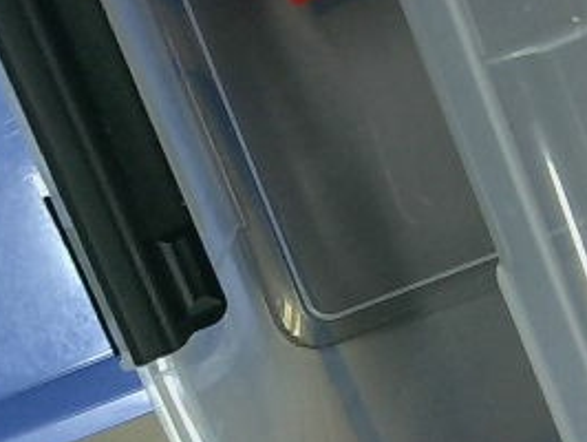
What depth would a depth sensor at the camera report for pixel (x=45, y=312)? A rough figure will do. 0.48 m.
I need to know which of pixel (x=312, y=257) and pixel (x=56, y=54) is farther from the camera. Pixel (x=312, y=257).
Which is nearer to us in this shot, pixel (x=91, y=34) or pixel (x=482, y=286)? Pixel (x=91, y=34).
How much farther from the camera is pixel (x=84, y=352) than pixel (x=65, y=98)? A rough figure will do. 0.20 m.
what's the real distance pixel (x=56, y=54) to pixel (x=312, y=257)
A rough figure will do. 0.21 m.
